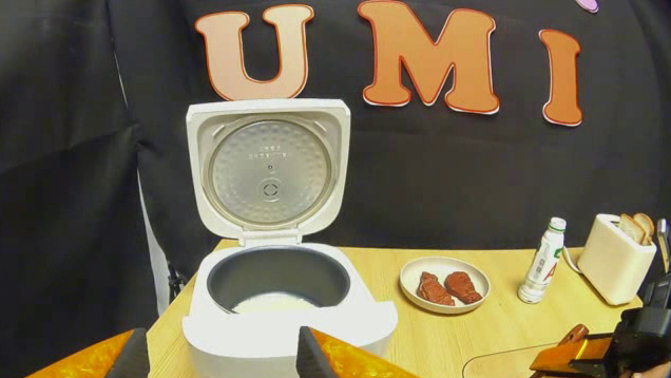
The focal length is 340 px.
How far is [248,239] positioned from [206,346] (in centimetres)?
28.0

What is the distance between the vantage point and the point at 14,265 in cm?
44.4

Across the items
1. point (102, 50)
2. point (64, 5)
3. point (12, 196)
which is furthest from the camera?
point (102, 50)

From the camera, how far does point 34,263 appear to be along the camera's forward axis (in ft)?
1.649

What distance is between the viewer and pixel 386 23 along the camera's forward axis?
0.745 metres

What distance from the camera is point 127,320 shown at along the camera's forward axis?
0.879 m

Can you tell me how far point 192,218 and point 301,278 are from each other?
0.640 m

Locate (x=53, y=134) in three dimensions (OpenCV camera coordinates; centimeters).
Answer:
(-62.6, -15.4, 56.1)

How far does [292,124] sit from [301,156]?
0.060 metres

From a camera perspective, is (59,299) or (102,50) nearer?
(59,299)

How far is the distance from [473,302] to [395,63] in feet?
2.029

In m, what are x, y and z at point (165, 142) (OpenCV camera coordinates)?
(-0.513, -0.170, 0.928)

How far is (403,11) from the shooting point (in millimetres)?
728

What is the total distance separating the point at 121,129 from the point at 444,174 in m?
0.916

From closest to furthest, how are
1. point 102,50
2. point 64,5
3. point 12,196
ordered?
point 12,196
point 64,5
point 102,50

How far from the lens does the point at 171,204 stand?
1009 millimetres

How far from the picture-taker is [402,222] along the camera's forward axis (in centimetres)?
89.8

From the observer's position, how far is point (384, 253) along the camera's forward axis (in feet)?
2.768

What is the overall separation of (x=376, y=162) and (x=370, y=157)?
0.059 ft

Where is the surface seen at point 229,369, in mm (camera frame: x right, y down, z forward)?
(-90, 203, 278)

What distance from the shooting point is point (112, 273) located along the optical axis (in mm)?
804

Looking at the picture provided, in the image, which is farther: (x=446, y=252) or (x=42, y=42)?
(x=446, y=252)

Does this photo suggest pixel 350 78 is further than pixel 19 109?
Yes
